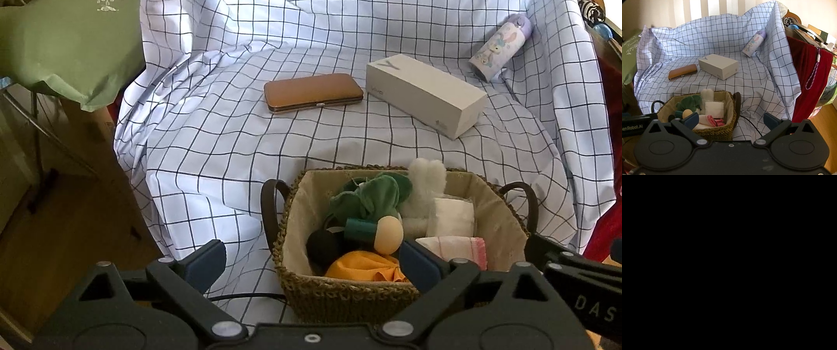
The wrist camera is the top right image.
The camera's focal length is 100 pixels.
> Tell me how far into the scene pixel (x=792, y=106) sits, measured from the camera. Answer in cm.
31.2 cm
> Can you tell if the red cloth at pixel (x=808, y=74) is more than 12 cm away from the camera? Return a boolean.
True
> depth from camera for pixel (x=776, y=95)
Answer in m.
0.318 m
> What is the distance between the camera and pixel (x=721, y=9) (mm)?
520 mm
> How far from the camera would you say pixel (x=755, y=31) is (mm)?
543 mm
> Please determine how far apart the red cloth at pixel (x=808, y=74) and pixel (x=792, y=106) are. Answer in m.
0.131 m
